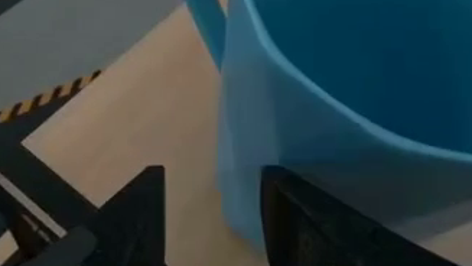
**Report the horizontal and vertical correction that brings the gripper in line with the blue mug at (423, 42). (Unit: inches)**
2.6 in to the right and 1.0 in up to line up with the blue mug at (423, 42).

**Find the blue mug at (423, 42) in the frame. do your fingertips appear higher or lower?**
The fingertips are lower in the frame.

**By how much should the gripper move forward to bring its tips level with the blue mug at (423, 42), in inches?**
About 1.9 in, forward only.

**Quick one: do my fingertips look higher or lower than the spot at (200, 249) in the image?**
In the image, the fingertips appear higher than the spot at (200, 249).

